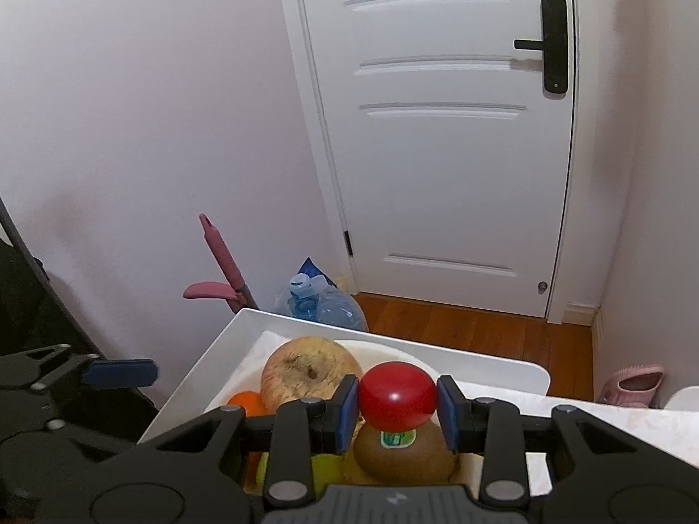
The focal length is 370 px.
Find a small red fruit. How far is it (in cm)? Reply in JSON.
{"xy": [396, 393], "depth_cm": 12.8}
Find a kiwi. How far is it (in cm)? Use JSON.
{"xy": [427, 462], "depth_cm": 20.2}
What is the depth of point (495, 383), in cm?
26.7
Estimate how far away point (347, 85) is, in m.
0.98
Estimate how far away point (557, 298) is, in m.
1.23
